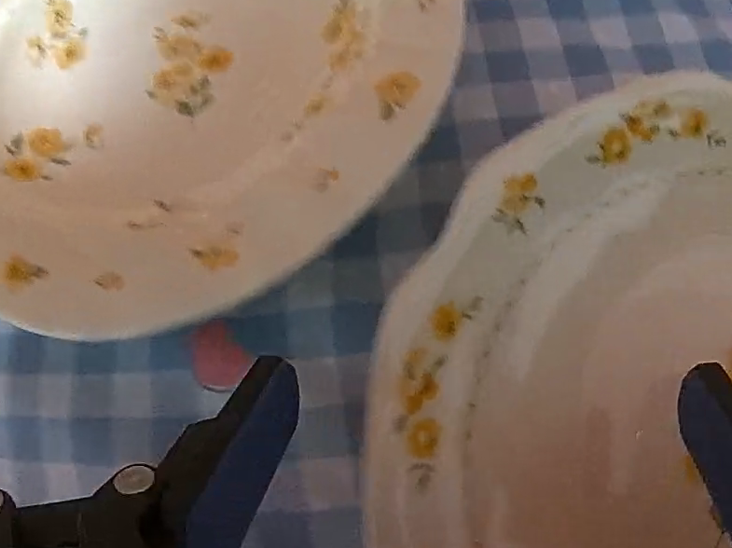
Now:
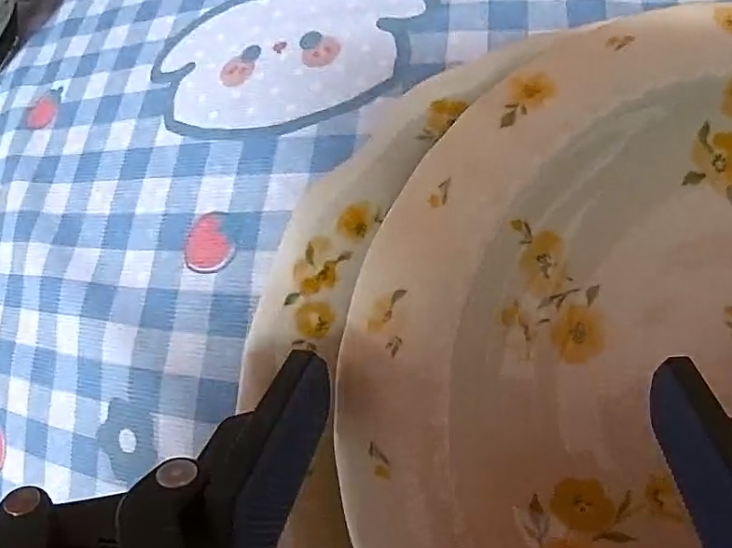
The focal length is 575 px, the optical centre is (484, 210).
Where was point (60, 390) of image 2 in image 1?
out of view
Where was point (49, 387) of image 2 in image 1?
out of view
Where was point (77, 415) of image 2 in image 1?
out of view
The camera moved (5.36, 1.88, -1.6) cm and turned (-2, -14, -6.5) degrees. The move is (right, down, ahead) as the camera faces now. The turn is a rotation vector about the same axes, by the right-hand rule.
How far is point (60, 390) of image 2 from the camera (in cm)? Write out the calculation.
Match in image 1: out of view, so can't triangulate
Depth ≈ 16.4 cm
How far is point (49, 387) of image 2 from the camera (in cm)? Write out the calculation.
Match in image 1: out of view, so can't triangulate
Depth ≈ 16.5 cm
